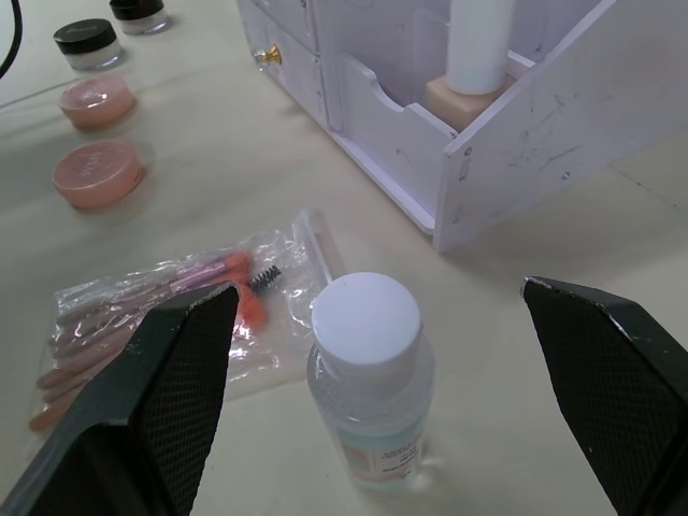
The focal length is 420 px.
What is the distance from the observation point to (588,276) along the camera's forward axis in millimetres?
200

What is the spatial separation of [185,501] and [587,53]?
0.662 feet

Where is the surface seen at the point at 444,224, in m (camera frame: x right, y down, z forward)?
(0.049, -0.016, 0.206)

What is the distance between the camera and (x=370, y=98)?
22.2cm

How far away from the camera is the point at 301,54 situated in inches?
10.32

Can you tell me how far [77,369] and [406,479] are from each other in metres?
0.15

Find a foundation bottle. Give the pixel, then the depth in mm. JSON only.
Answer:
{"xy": [471, 62], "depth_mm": 168}

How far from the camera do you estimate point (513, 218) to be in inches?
9.01

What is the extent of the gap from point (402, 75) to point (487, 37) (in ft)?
0.36

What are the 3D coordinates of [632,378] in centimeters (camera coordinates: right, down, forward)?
(4.5, 1.9, 6.5)

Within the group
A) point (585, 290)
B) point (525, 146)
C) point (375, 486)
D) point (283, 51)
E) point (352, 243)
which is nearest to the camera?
point (585, 290)

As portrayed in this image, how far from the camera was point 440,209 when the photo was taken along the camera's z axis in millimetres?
199

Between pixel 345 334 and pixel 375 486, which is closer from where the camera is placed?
pixel 345 334

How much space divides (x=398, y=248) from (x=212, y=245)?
104mm

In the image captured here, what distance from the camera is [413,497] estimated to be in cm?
14.9

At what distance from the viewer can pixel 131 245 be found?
0.802 ft

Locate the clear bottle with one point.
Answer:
(368,378)

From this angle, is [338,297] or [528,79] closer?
[338,297]

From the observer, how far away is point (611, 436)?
0.231ft
